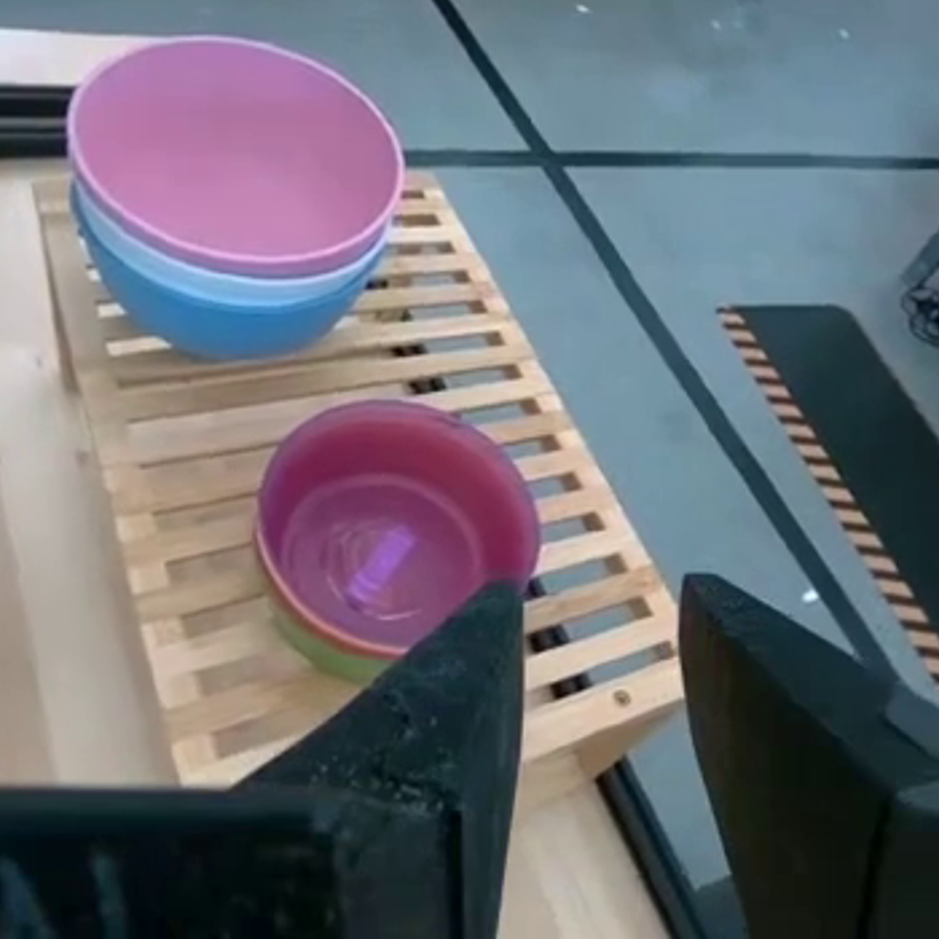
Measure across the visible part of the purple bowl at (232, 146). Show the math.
Physical span: about 14.6 cm
Edge pixels: (67, 122), (398, 188)
Span in pixels = sqrt((398 - 67)^2 + (188 - 122)^2) = 338 px
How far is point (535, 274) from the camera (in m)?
2.17
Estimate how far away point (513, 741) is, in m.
0.09
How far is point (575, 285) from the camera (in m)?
2.19
